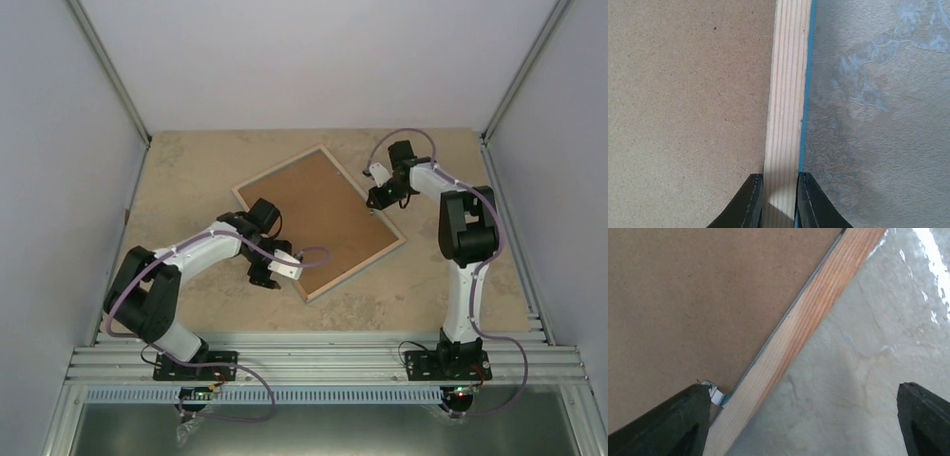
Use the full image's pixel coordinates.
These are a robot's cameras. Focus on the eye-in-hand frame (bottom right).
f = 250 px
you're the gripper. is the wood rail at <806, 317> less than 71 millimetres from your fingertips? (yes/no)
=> yes
